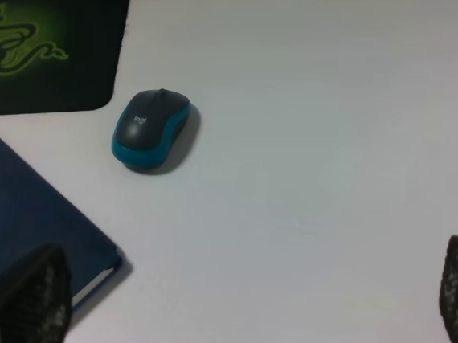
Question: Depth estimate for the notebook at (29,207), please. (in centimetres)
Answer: 42.0 cm

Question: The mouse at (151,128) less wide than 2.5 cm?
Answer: no

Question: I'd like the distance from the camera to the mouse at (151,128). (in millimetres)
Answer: 431 mm

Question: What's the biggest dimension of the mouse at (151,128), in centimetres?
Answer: 8.3 cm

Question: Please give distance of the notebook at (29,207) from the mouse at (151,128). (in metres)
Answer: 0.124 m

